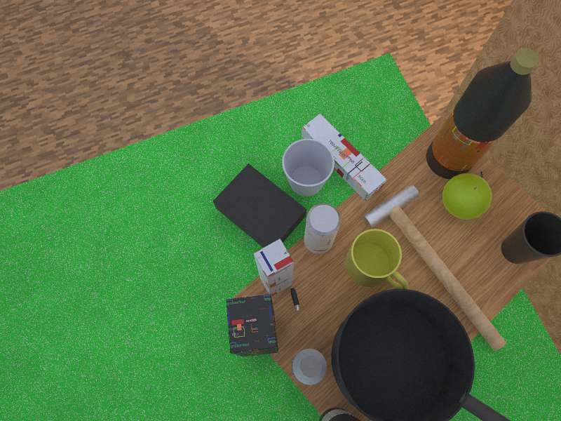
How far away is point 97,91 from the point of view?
71.30 inches

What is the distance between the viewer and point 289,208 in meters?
0.84

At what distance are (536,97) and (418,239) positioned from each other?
49.0 centimetres

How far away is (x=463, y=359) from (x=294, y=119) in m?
0.53

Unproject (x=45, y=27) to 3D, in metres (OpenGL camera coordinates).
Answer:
(-0.942, 0.736, -1.907)

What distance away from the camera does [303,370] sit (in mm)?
673

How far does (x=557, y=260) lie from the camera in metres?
1.19

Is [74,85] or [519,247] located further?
[74,85]

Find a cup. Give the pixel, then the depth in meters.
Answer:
[308, 165], 0.908 meters

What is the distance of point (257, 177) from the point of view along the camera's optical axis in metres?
0.86

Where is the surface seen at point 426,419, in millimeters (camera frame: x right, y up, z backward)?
(219, -313, -710)

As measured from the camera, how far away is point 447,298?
2.724ft

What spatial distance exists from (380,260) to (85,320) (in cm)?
52.7

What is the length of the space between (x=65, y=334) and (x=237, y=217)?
1.171 feet

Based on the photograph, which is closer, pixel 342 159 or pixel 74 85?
pixel 342 159

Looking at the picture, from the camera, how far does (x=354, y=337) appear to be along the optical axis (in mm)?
807

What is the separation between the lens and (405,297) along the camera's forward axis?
76.2 cm

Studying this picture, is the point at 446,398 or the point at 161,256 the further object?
the point at 161,256
